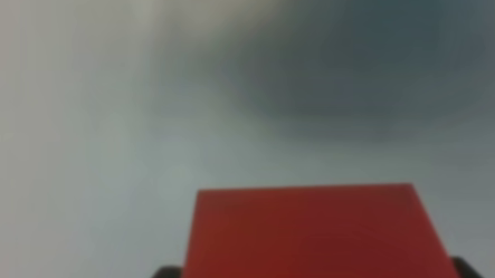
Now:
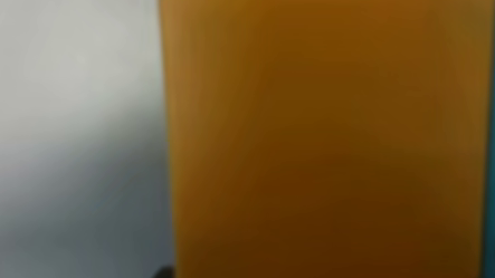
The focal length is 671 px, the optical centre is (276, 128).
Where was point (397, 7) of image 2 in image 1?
out of view
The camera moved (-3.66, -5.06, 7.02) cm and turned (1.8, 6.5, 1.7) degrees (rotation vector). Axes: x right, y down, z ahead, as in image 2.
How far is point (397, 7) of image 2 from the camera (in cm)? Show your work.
In image 1: out of view, so can't triangulate
Estimated depth ~ 8.6 cm
